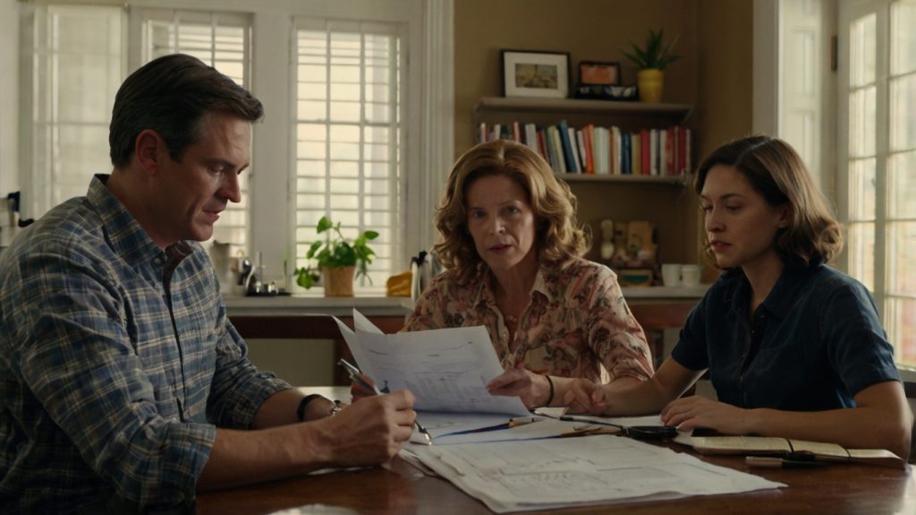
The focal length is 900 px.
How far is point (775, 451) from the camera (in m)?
1.227
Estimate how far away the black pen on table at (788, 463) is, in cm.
117.6
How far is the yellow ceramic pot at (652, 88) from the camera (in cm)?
444.1
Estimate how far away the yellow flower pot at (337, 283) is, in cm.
418.0
